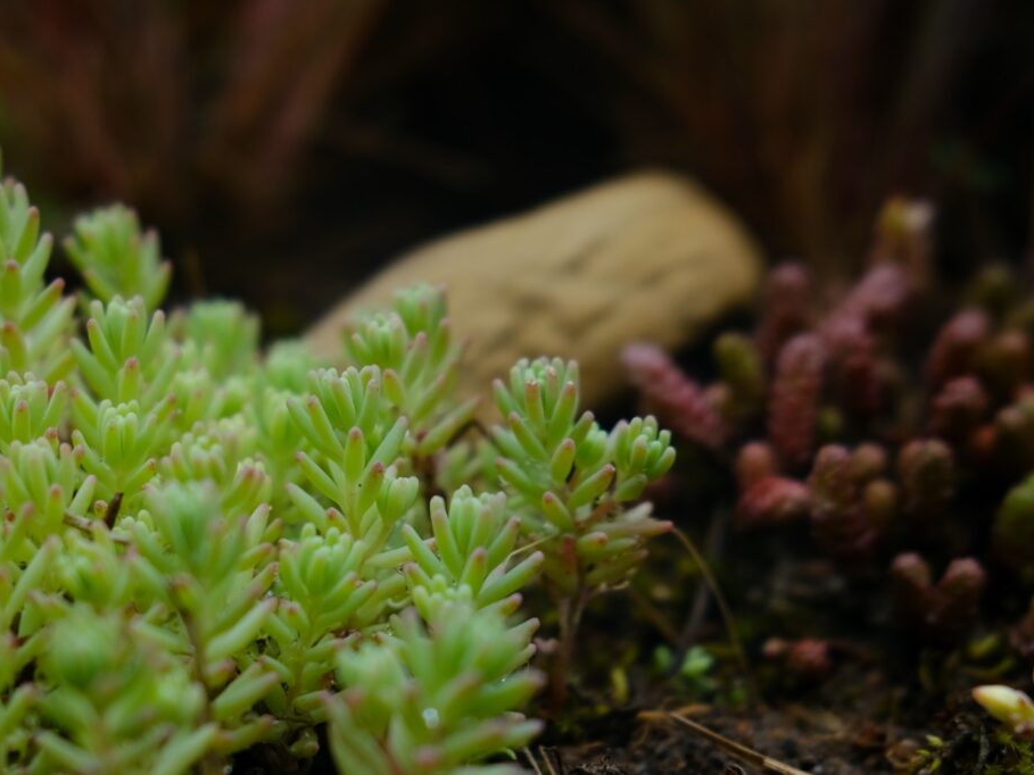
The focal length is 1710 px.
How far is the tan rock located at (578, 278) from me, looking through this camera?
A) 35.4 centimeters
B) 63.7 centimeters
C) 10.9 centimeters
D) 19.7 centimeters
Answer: A) 35.4 centimeters
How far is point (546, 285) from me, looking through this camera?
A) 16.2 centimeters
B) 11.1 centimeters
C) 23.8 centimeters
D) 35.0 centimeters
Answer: D) 35.0 centimeters
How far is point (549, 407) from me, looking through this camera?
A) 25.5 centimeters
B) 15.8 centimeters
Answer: A) 25.5 centimeters
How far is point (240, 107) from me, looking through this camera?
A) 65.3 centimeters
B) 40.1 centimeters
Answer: B) 40.1 centimeters
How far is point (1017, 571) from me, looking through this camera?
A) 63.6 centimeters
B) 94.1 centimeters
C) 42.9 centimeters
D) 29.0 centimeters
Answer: D) 29.0 centimeters
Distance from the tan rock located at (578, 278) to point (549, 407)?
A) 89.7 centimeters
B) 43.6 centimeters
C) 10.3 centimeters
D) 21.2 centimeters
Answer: C) 10.3 centimeters
